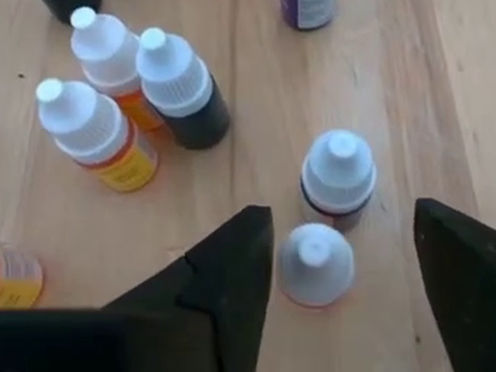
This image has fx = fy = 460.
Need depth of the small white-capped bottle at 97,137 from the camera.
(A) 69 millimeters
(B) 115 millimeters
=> B
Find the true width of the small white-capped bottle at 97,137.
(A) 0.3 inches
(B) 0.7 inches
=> B
